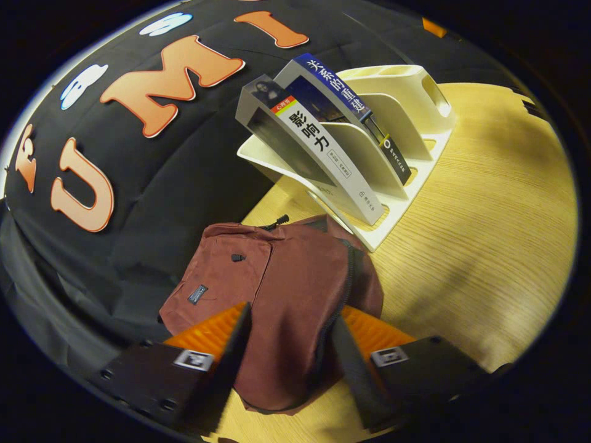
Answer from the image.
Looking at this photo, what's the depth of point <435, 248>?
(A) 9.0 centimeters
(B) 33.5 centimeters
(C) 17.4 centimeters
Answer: C
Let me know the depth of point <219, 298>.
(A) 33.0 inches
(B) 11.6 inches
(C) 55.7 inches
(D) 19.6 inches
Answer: B
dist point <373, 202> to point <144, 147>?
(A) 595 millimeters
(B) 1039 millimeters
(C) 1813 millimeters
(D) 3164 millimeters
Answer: A
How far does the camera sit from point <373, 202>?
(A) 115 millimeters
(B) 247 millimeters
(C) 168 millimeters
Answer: B
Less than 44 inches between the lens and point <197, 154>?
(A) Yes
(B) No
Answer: A
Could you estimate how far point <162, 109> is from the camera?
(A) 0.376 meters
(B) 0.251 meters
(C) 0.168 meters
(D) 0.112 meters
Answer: A
